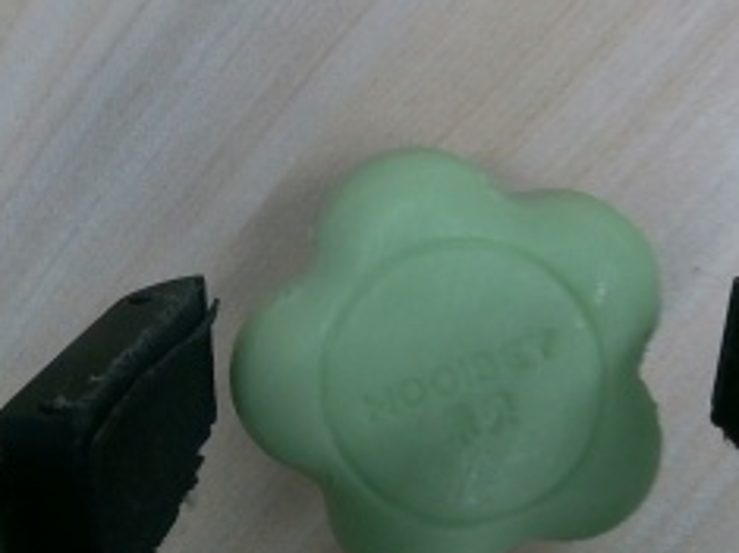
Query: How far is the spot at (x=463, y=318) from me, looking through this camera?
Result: 9.2 cm
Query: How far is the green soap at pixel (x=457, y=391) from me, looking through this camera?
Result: 9.2 cm
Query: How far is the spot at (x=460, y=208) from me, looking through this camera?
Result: 9.4 cm
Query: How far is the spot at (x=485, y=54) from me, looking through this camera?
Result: 12.4 cm
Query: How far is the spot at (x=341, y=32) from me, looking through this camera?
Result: 12.5 cm
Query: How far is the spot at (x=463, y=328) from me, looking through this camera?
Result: 9.2 cm
